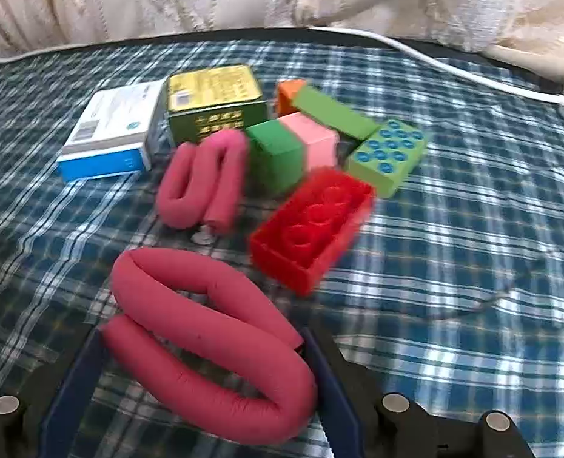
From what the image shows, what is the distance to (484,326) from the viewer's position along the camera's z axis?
0.502ft

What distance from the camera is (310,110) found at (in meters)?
0.209

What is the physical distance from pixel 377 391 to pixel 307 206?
107 millimetres

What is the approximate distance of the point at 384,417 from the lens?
75 millimetres

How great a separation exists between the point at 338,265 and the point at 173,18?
0.407 m

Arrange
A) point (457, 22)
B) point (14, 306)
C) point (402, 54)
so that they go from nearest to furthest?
point (14, 306) → point (457, 22) → point (402, 54)

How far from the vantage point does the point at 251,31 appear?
15.86 inches

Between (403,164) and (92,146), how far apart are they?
7.82 inches

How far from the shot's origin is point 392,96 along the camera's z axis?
0.964ft

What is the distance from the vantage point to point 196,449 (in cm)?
11.9

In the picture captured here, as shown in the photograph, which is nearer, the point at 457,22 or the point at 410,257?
the point at 410,257

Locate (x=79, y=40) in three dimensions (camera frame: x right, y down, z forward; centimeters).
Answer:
(-28.9, -29.0, 44.9)

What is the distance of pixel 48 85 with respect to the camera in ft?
1.165

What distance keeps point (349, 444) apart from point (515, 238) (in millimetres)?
174

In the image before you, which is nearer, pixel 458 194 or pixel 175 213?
pixel 175 213

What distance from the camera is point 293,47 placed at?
0.371 meters

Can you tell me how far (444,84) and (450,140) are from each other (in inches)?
4.02

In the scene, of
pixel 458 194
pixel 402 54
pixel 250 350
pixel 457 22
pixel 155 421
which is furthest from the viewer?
pixel 402 54

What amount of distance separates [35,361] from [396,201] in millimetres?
209

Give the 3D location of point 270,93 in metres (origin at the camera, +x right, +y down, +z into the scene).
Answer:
(-0.007, -0.110, 0.293)

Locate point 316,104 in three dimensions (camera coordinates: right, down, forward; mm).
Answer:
(22, -71, 207)

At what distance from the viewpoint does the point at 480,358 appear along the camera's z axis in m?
0.143

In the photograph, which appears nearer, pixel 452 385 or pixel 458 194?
pixel 452 385
